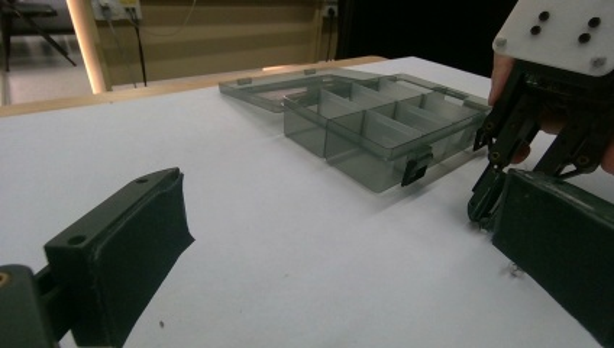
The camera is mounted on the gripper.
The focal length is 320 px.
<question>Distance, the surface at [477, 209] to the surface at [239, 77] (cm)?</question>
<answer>43.3cm</answer>
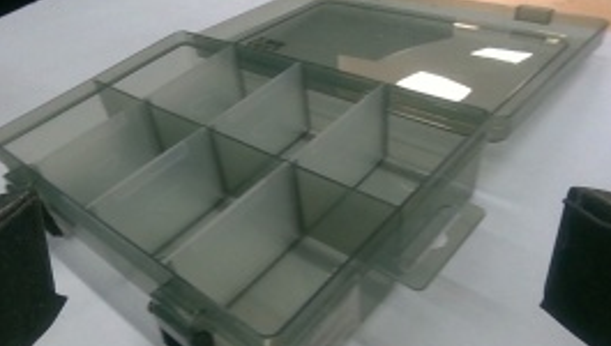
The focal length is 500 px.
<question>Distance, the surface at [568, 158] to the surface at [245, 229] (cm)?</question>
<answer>15.5cm</answer>
